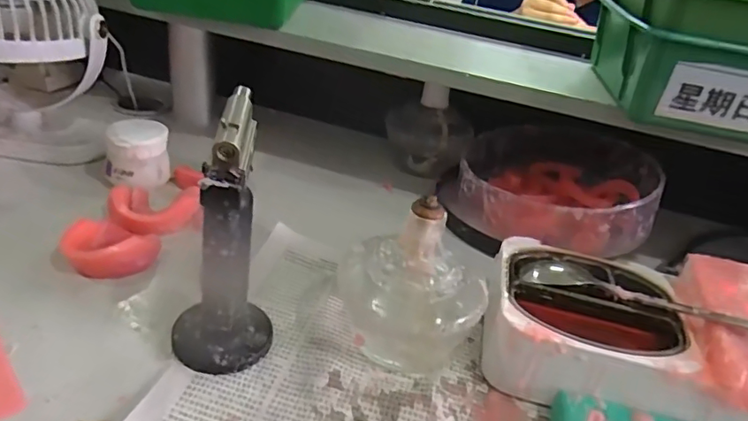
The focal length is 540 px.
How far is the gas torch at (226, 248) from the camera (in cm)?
30.8
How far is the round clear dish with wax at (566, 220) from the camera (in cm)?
54.6
